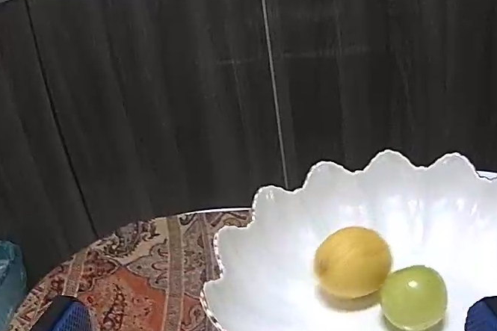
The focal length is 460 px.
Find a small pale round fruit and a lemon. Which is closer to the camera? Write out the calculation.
Small pale round fruit: pixel (414, 297), depth ≈ 29.2 cm
Lemon: pixel (351, 263), depth ≈ 32.5 cm
Comparison: 29.2 < 32.5
Answer: small pale round fruit
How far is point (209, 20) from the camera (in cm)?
69.7
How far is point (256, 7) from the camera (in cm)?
69.1
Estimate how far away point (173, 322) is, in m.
0.349
